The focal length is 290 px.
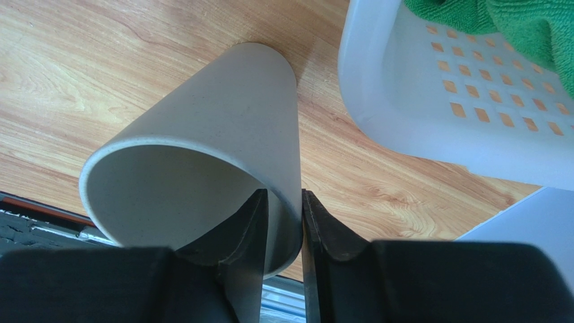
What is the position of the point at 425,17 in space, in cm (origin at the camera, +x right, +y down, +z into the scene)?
(7.2, -7.2, 14.5)

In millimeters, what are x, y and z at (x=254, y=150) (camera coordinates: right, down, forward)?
(-10, -4, 99)

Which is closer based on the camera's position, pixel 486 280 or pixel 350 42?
pixel 486 280

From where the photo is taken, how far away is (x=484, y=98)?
119 millimetres

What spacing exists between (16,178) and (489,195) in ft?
1.571

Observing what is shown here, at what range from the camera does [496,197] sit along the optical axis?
27.3cm

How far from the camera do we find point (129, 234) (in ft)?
0.428

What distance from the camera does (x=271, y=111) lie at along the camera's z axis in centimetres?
12.7

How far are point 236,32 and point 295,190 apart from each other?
127 mm

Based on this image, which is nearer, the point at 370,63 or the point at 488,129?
the point at 370,63

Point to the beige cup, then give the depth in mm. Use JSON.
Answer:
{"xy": [222, 115], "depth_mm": 106}

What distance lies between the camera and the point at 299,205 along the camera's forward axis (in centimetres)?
11.3

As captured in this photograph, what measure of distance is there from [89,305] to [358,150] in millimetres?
234

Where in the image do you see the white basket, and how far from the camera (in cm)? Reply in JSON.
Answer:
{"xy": [437, 101], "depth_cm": 11.2}

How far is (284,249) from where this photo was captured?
0.127 metres

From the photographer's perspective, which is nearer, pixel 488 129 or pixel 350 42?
pixel 350 42

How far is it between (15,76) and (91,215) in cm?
18.9

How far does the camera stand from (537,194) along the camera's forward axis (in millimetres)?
268

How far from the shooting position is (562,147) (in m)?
0.110
